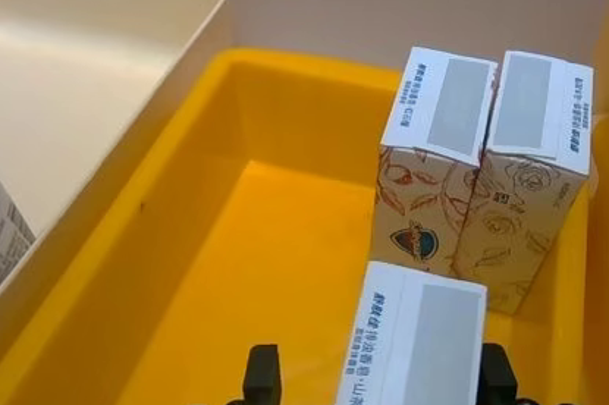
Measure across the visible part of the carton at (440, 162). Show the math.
True span ≈ 3.4 cm
Edges: (381, 150), (477, 170)
Span in pixels = √((477 - 381)² + (170 - 150)²) = 98 px
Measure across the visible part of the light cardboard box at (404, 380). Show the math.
True span ≈ 3.6 cm
Edges: (342, 374), (475, 387)
Span in pixels = √((475 - 342)² + (387 - 374)²) = 134 px
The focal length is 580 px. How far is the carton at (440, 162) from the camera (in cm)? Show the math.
Distance from the camera = focal length × true span / span in pixels = 580 × 3.4 / 98 = 20.1 cm
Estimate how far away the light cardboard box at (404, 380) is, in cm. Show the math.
Distance from the camera = focal length × true span / span in pixels = 580 × 3.6 / 134 = 15.6 cm
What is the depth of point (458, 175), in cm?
20.0
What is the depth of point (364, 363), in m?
0.149
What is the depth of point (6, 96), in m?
0.370
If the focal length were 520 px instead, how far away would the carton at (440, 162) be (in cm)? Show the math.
Distance from the camera = focal length × true span / span in pixels = 520 × 3.4 / 98 = 18.0 cm
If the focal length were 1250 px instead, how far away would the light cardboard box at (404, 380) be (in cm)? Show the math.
Distance from the camera = focal length × true span / span in pixels = 1250 × 3.6 / 134 = 33.6 cm
